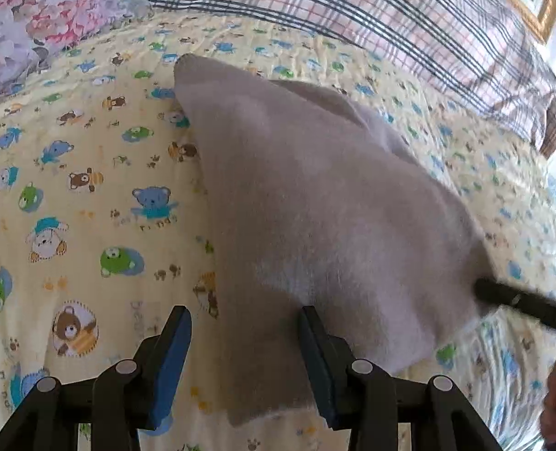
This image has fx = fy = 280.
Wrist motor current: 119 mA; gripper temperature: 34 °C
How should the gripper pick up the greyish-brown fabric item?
Pinch it gently by an edge and lift slowly, without catching the printed cloth underneath.
What's the camera-distance offset of the spot at x=304, y=20 beyond the spot at x=222, y=168 in millimeters? Answer in JSON.
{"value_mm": 297}
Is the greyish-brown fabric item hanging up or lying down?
Lying down.
What's the range from the camera to the folded beige garment located at x=323, y=217 in millimeters? Answer in JSON.
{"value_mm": 149}
The yellow bear-print quilt located at x=57, y=217 or the spot at x=343, y=105, which one's closer? Answer in JSON.
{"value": "yellow bear-print quilt located at x=57, y=217"}
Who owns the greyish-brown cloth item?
Can't tell from the photo.
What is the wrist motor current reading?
119 mA
